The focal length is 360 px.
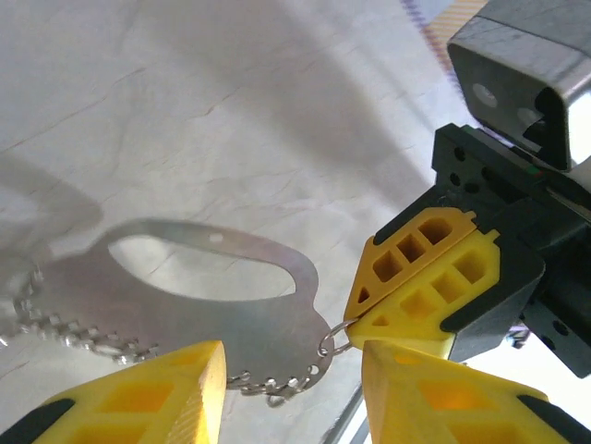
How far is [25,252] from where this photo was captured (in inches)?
7.10

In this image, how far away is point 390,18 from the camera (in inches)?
20.41

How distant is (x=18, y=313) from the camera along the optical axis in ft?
0.561

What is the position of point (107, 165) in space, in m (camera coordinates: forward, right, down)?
(0.218, -0.110, -0.035)

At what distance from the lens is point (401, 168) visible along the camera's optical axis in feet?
1.327

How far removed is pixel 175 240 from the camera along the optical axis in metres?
0.227

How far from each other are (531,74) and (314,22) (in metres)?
0.358

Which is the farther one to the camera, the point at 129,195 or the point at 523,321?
the point at 129,195

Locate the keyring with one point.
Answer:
(212, 296)

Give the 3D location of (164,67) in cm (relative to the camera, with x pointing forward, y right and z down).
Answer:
(26.5, -9.2, -11.4)

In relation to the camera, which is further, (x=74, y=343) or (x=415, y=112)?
(x=415, y=112)

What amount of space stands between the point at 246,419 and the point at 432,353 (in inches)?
5.45

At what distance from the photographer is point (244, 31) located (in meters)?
0.329

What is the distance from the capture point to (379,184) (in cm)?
37.1

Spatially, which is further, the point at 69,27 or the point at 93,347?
the point at 69,27

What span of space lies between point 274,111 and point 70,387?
0.246 m

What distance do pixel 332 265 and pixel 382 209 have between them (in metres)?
0.098

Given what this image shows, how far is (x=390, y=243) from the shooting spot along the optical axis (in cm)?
14.6
